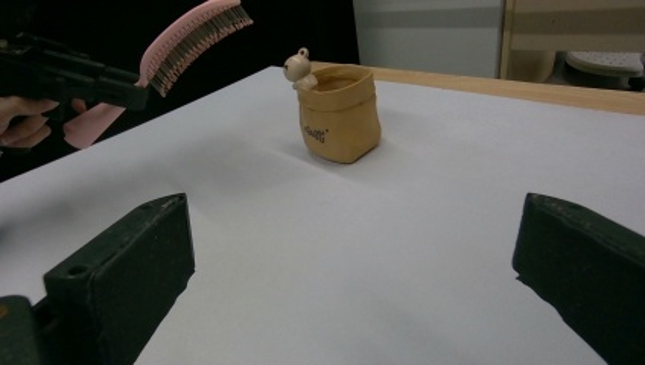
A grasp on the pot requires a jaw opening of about 74 mm.
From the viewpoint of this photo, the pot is 297 mm away.
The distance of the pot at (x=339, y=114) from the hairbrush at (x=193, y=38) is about 153 mm.
